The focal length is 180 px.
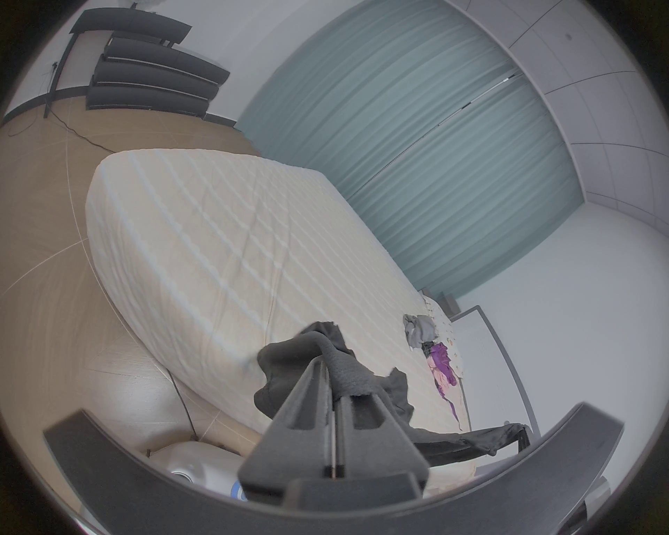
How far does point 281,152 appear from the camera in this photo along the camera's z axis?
1700mm

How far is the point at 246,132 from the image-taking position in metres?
1.678

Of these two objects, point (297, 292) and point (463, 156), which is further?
point (463, 156)

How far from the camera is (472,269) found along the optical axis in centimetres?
171.1

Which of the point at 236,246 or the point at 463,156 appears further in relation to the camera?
the point at 463,156

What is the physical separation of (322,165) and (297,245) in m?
1.462

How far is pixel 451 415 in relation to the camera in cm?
70.4

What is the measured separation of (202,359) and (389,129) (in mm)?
1950

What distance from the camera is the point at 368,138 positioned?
4.755 feet

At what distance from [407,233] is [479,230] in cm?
78.0

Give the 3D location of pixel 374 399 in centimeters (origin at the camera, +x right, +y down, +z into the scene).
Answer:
(1.6, 5.2, 6.1)

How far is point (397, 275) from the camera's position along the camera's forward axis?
1.355 meters

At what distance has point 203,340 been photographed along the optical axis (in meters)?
0.239

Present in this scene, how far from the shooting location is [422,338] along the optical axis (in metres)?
0.768

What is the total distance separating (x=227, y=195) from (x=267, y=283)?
268 millimetres

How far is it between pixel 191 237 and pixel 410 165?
176.4cm

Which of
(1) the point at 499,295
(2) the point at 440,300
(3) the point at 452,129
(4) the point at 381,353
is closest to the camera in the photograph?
(4) the point at 381,353

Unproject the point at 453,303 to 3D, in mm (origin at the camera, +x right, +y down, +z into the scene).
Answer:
(1359, 419, 1803)

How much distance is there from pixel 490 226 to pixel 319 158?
6.163ft

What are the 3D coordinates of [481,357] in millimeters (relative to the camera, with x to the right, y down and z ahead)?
(1206, 739, 1117)

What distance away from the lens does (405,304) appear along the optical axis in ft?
3.555

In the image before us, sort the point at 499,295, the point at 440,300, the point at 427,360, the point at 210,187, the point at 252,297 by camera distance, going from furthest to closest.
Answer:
the point at 440,300 → the point at 499,295 → the point at 427,360 → the point at 210,187 → the point at 252,297
